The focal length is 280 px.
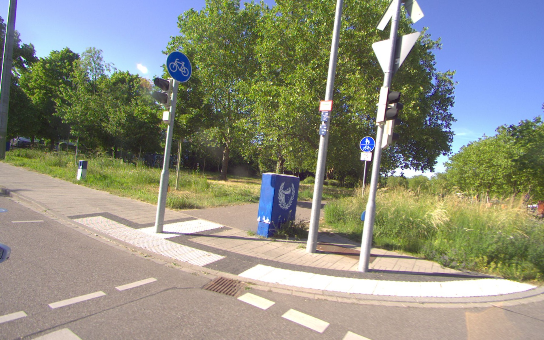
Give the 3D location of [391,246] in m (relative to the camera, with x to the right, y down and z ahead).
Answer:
(2.78, 1.56, 6.59)

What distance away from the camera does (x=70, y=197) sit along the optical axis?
8521mm

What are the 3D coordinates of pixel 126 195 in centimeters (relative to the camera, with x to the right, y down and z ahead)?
(-518, 61, 989)

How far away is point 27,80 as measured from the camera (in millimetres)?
31322

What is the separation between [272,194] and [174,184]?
345 inches

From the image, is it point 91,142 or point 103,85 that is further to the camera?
point 103,85

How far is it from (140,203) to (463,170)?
187ft

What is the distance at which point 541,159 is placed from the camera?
26.2 m

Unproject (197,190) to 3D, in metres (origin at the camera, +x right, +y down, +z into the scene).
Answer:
(-3.54, 0.59, 13.14)

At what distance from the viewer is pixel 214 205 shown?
963 centimetres

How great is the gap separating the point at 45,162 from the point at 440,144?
28.4 metres

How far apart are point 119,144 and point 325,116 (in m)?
33.8

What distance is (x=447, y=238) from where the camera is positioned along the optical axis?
254 inches

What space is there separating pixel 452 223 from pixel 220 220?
5.99m

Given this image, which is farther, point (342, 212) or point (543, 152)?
point (543, 152)

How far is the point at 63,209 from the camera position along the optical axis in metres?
7.01

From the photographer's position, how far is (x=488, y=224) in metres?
7.22

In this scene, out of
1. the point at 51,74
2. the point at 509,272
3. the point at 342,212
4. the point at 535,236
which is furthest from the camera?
the point at 51,74

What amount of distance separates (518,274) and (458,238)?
44.8 inches

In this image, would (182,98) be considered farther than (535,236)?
Yes

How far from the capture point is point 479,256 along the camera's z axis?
5720mm

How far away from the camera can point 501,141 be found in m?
41.6

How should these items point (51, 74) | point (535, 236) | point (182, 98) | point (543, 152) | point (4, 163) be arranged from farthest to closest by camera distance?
point (51, 74) → point (543, 152) → point (4, 163) → point (182, 98) → point (535, 236)
